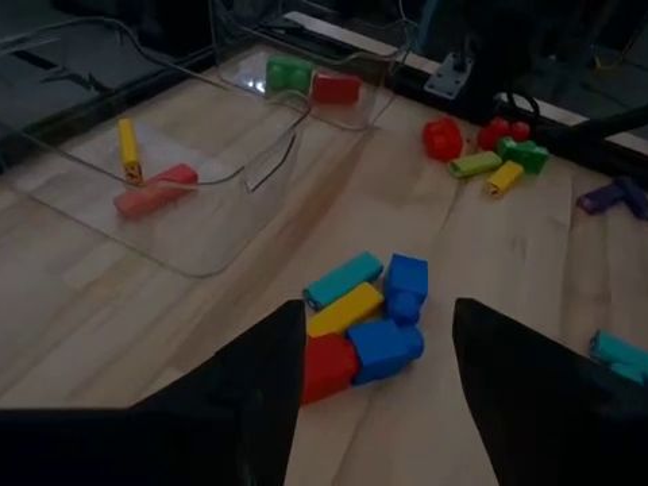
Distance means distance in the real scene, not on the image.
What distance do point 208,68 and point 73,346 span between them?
453mm

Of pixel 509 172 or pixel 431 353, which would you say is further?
pixel 509 172

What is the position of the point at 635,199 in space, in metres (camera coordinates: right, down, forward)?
(0.410, -0.058, 0.553)

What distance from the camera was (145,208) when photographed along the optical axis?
405 mm

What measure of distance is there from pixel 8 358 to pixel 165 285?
0.361 feet

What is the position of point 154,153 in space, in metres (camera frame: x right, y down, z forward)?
(-0.181, -0.096, 0.476)

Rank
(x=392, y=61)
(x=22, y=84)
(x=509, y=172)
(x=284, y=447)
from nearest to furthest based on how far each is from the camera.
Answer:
(x=284, y=447) < (x=22, y=84) < (x=509, y=172) < (x=392, y=61)

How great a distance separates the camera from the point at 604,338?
0.372m

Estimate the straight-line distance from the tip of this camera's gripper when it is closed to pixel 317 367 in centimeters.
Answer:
19.6

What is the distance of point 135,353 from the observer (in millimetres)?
313

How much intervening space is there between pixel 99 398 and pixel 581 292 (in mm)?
435

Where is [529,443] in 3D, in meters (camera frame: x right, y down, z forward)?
(0.034, 0.033, 0.071)

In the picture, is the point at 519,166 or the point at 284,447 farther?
the point at 519,166

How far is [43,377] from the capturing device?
11.45 inches

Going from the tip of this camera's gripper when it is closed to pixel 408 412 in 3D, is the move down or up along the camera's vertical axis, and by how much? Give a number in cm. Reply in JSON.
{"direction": "down", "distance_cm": 10.3}

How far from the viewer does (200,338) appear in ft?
1.077

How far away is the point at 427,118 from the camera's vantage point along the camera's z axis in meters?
0.642

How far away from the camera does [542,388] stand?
0.066 meters

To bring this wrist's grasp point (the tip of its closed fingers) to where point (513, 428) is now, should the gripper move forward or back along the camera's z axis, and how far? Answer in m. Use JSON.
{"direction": "back", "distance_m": 0.033}

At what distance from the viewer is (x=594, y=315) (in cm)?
41.1

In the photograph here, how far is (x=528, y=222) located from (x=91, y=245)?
45.2 centimetres

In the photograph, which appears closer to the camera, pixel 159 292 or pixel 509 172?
pixel 159 292

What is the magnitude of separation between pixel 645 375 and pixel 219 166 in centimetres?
44.8

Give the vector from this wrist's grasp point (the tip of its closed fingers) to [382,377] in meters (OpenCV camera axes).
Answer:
(0.028, 0.079, 0.211)

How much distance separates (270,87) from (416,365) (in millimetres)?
439

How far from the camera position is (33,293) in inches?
13.13

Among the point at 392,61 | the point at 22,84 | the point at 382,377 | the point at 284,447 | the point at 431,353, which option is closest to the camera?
the point at 284,447
